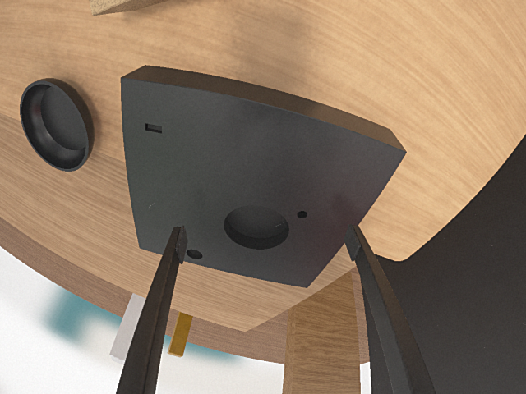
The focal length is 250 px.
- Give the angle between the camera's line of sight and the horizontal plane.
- approximately 49 deg
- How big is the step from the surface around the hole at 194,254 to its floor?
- approximately 0.005 metres
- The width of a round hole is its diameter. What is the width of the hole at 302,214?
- approximately 0.007 metres
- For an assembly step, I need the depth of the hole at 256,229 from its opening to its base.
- approximately 0.012 metres
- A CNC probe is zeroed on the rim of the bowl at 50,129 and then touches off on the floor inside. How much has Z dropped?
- approximately 0.017 metres
